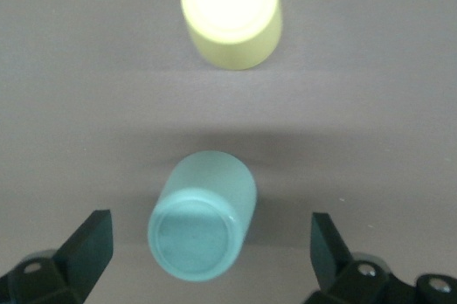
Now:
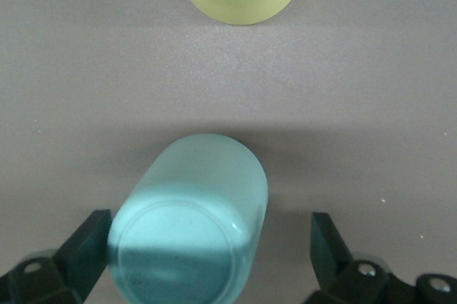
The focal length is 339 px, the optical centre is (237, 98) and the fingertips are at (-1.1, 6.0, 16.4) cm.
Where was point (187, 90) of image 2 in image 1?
[196, 113]
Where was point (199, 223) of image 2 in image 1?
[209, 215]
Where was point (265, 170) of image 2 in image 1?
[254, 177]
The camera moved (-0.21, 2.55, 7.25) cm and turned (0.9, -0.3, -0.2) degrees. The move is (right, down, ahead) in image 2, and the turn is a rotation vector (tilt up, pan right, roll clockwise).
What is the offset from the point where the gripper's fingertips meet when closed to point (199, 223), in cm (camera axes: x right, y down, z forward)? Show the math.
Match in image 1: (209, 215)
Lens distortion: small
With the camera's turn undone = (209, 215) rotated by (-0.9, 0.3, 0.2) degrees = (210, 221)
Parallax in x = 210 - 199 = 11 px
Pixels from centre = 210 - 237 = -27 px
Depth = (focal length * move right - pixels from centre * move ahead) / parallax = (339 * (-0.21) - (-27) * 7.25) / 11 = (-71.19 - (-195.75)) / 11 = 124.56 / 11 = 11.3 cm
Right of the camera = (x - centre x) * depth / focal length = (199 - 237) * 11.3 / 339 = -1.3 cm
Down from the camera = (y - centre y) * depth / focal length = (223 - 98) * 11.3 / 339 = 4.2 cm
Offset = (right, down, depth) - fingertips = (-1.3, 4.2, 11.3) - (-1.1, 6.0, 16.4) = (-0.2, -1.8, -5.1) cm
Is that point where the fingertips would close? no
